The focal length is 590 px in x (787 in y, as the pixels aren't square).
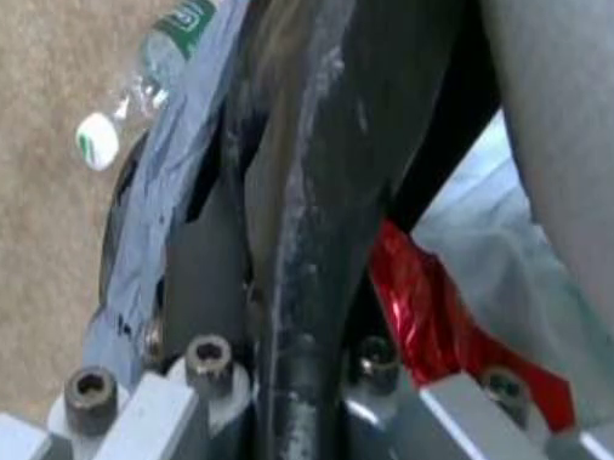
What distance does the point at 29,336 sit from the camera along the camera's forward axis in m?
0.411

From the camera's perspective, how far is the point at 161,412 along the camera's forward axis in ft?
0.267

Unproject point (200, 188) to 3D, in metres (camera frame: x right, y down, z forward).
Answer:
(-0.025, -0.007, 0.136)

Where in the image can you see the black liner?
(316, 145)

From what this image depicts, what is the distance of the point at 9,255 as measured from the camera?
0.415 m

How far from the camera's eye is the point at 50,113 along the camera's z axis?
1.510ft

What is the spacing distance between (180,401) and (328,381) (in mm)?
24

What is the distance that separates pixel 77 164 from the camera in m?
0.465

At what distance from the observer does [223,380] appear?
0.311 feet

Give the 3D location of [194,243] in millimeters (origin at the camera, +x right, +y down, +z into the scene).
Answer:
(-23, 2, 117)

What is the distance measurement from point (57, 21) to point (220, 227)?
43.6 centimetres

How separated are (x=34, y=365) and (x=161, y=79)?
0.201 m

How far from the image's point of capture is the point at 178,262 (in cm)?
11.4

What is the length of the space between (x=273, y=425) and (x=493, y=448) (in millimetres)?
30

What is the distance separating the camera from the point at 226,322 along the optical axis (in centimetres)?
10.4
